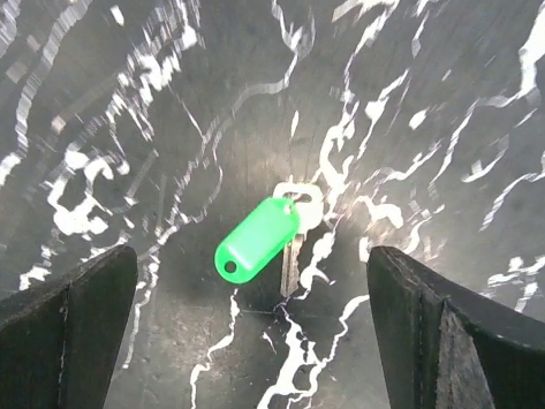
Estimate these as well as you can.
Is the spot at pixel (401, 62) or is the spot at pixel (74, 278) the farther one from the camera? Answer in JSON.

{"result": "spot at pixel (401, 62)"}

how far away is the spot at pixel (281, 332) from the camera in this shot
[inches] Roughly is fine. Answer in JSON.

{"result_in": 9}

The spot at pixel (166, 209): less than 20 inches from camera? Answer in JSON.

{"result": true}

